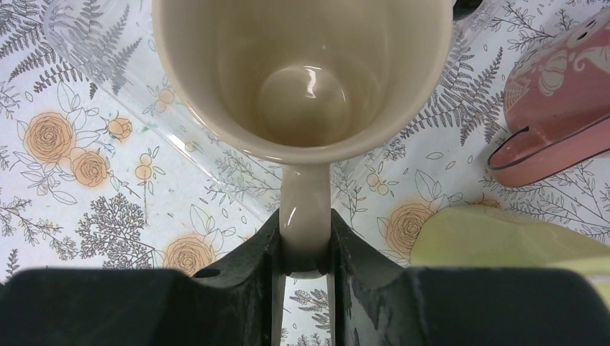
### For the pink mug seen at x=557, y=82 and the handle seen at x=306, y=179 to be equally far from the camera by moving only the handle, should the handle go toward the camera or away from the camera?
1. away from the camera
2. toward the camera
1. away from the camera

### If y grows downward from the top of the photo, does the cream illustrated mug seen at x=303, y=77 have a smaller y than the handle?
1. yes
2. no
1. yes

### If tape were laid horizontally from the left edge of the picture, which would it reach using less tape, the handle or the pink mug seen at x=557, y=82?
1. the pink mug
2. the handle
2. the handle

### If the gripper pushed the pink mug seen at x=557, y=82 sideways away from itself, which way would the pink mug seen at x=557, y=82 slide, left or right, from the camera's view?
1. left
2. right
2. right

